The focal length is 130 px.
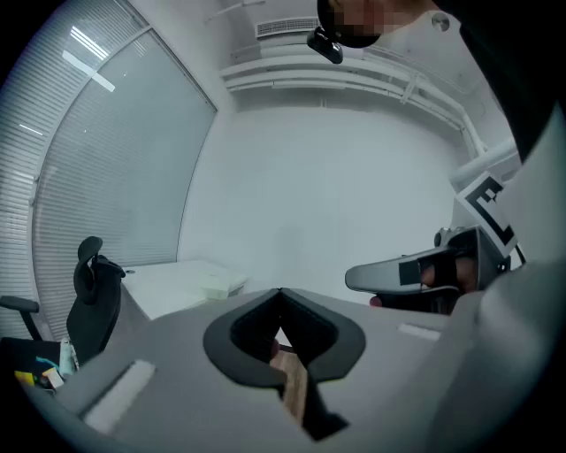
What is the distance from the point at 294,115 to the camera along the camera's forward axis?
1241 mm

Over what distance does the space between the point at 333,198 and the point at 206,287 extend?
112.2cm

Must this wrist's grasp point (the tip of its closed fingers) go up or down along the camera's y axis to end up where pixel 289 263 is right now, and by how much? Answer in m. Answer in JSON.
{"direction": "down", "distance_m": 0.260}

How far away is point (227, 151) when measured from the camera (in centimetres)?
131.4

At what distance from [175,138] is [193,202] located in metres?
0.590

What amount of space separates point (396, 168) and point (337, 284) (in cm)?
125.1

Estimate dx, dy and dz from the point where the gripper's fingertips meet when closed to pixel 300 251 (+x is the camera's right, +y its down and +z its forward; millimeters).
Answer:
(149, 161, 982)

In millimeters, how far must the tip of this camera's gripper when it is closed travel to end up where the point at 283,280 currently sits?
1059

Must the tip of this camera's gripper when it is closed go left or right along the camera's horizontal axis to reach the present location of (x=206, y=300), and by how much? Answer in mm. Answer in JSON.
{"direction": "left", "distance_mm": 392}

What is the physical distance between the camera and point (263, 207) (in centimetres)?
117.8

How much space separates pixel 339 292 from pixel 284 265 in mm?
522

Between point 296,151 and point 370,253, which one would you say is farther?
point 296,151

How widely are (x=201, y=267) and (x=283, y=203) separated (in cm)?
90.7

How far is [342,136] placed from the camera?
1.132 m

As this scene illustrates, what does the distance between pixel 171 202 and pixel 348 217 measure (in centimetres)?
149.1

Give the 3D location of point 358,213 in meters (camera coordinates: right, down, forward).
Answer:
(0.661, -0.106, 1.045)

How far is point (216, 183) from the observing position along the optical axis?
1.283 meters

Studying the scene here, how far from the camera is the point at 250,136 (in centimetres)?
129.4

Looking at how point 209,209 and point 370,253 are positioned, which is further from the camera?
point 209,209

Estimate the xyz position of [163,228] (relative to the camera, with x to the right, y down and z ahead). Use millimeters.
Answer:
(-945, 21, 863)

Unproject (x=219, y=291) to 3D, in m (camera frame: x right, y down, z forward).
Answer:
(-0.317, 0.339, 0.613)

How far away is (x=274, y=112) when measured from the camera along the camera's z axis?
128.9 cm

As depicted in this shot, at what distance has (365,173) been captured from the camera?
1.064m

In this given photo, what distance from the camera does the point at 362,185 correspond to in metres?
1.061

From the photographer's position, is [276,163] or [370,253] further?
[276,163]
